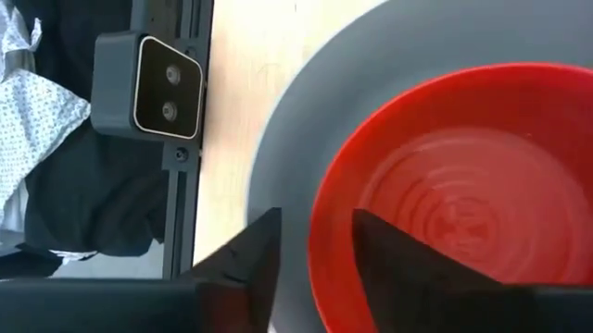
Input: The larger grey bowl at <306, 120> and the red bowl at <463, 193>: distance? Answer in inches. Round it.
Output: Roughly 3 inches.
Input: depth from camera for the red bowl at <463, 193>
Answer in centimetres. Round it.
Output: Close to 12 centimetres.
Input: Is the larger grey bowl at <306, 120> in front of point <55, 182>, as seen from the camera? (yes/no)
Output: yes
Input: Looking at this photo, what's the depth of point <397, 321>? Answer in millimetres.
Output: Around 70 millimetres.
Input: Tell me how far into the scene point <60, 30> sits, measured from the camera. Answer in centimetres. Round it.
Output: 41 centimetres.
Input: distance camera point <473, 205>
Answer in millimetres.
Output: Its depth is about 123 millimetres.
